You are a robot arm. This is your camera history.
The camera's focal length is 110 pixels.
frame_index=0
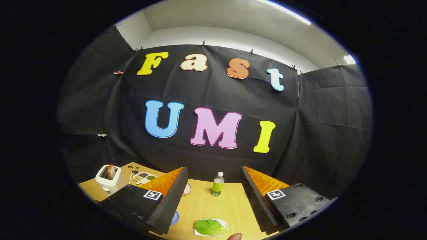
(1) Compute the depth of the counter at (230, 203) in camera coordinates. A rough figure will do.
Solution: 48 cm.
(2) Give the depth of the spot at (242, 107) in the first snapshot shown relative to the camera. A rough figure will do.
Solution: 83 cm.
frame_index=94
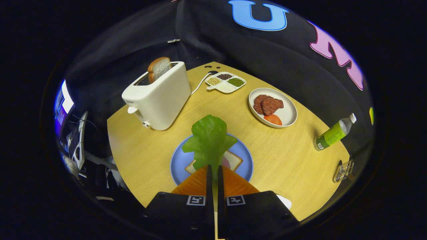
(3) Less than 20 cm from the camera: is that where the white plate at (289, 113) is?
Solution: No.
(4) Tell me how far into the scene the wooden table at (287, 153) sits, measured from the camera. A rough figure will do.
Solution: 28 cm.
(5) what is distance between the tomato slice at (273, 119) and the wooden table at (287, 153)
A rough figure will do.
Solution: 14 cm.
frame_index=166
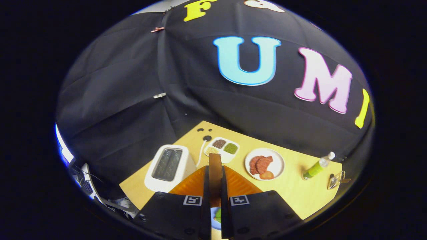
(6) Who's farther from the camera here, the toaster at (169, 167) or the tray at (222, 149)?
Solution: The tray.
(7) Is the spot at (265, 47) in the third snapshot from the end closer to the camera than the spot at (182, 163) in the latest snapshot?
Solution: No.
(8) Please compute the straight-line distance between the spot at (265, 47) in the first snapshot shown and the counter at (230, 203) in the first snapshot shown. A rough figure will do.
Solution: 177 cm.
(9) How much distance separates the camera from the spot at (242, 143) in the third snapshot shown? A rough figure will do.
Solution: 62 cm.
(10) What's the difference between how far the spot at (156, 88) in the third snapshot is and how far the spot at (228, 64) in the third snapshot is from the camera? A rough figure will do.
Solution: 29 cm.
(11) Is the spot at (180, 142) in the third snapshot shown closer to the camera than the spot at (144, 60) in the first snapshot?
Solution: Yes.
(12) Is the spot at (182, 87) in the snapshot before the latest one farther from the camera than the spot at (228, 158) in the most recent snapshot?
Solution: No.
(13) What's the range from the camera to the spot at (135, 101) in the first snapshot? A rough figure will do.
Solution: 79 cm.
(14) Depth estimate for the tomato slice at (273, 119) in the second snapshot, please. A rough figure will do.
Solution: 34 cm.
